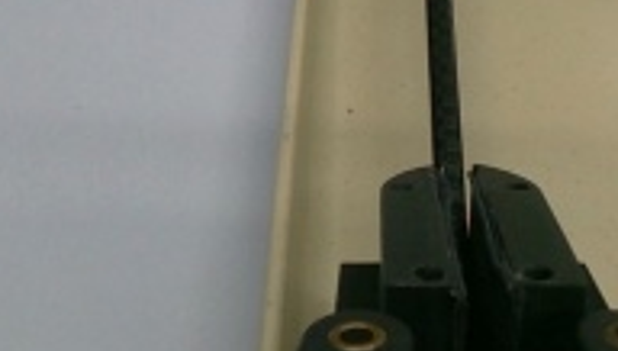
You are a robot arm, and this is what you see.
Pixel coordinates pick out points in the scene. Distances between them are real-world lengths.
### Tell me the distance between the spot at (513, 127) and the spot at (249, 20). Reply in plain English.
Straight-line distance, the spot at (513, 127) to the spot at (249, 20): 6.9 cm.

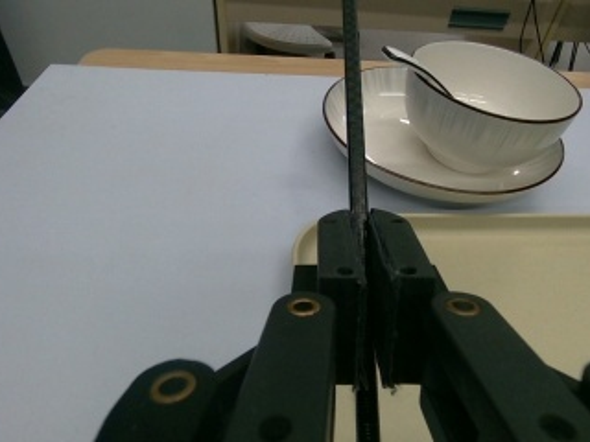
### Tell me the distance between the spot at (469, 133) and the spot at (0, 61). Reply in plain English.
Straight-line distance, the spot at (469, 133) to the spot at (0, 61): 132.2 cm.

